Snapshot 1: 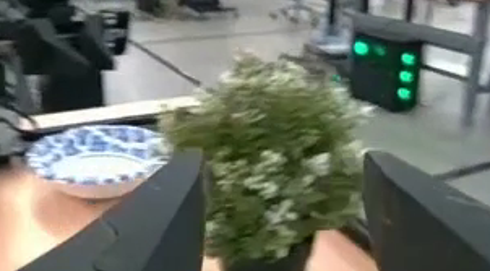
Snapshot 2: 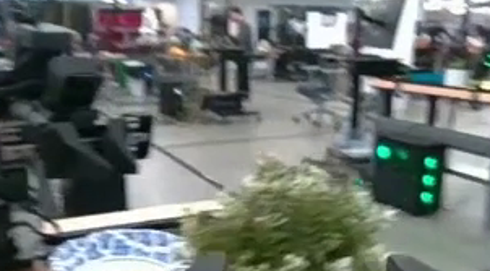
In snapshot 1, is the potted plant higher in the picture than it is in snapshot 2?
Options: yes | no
yes
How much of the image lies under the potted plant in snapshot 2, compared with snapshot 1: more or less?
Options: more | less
less
